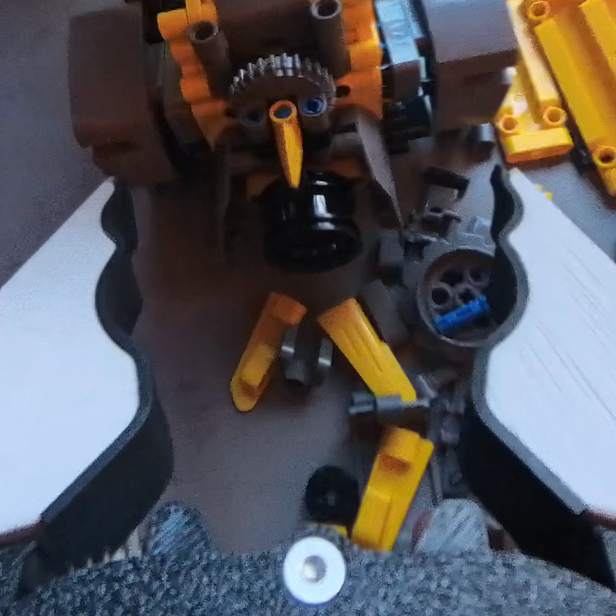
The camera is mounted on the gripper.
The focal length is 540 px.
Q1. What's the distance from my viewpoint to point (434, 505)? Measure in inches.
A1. 7 inches

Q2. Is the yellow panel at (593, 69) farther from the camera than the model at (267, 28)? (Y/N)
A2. Y

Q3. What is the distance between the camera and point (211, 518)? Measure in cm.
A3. 18 centimeters

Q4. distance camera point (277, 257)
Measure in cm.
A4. 15 centimeters

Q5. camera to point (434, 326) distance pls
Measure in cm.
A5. 17 centimeters

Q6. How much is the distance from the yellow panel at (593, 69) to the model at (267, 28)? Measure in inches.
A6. 5 inches

